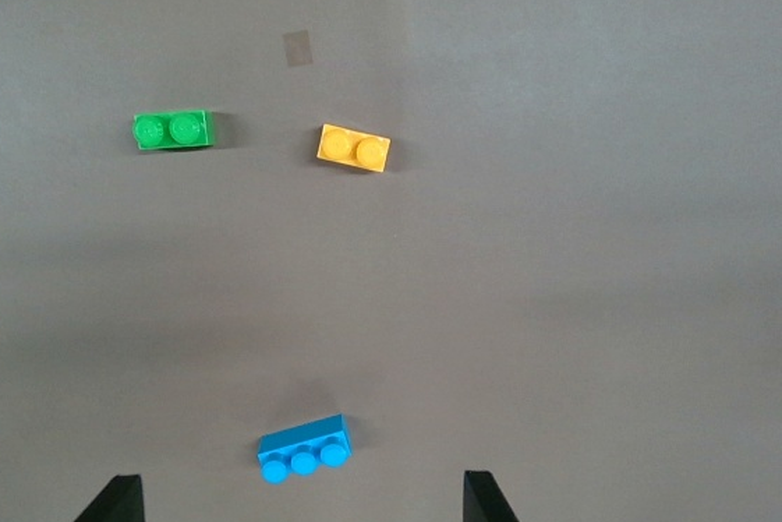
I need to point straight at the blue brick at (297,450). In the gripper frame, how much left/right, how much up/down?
left: 3.5 cm and down: 15.2 cm
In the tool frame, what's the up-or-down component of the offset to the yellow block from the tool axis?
up: 15.1 cm
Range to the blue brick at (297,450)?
around 56.4 cm
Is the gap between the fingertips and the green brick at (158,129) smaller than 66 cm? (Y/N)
Y
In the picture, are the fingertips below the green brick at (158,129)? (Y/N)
Y
